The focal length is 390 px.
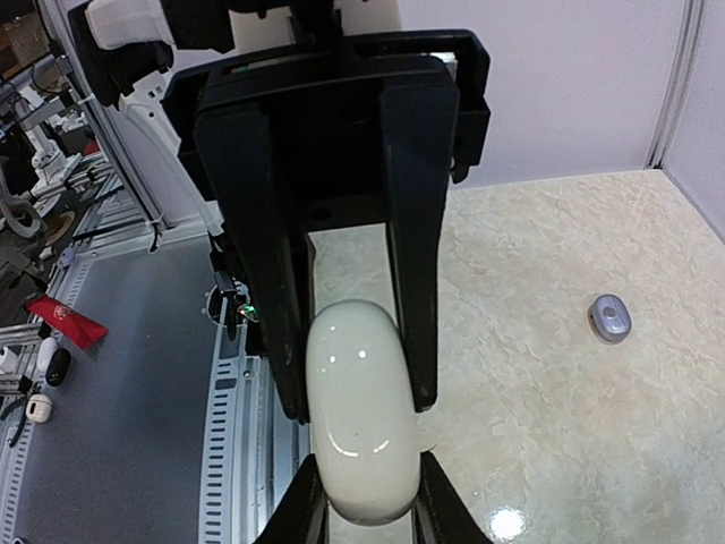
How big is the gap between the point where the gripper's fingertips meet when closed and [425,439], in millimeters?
310

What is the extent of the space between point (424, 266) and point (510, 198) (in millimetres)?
572

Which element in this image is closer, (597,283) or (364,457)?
(364,457)

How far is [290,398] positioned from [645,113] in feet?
2.718

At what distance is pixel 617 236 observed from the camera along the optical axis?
1.679 feet

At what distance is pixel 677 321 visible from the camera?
399 mm

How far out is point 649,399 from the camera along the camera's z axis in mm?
345

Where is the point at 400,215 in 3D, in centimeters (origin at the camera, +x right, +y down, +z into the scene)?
(0.8, -1.2, 8.5)

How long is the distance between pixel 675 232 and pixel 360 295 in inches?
20.98

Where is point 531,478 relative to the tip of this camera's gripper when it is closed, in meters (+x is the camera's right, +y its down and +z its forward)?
(0.166, 0.155, 0.229)

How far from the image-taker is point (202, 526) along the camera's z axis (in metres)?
0.326

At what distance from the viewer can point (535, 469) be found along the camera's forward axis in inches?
12.92

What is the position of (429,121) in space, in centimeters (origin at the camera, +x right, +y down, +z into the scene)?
(1.6, -3.5, 8.6)

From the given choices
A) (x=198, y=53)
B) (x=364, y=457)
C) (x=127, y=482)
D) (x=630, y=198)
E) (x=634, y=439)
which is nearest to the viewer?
(x=364, y=457)

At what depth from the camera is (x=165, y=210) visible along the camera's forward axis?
652 millimetres

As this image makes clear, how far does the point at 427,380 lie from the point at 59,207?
333.8 centimetres

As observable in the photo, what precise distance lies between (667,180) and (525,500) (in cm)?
65.5

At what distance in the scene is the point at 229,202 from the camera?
8.6cm

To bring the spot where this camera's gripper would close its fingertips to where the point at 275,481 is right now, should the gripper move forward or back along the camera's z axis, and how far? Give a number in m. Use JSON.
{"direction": "forward", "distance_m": 0.264}

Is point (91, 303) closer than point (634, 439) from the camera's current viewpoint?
No

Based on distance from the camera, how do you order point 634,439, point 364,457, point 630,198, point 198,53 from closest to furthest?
point 364,457, point 634,439, point 198,53, point 630,198

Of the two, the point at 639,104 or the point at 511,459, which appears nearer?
the point at 511,459

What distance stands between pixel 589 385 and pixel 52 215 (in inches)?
127.08

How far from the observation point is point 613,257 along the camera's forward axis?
0.486 metres

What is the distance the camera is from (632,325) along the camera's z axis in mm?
411

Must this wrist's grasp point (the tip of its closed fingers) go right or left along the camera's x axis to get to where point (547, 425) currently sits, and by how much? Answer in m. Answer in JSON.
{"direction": "right", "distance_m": 0.194}

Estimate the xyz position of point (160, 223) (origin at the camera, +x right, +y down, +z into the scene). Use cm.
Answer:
(-38.2, -8.7, 65.5)
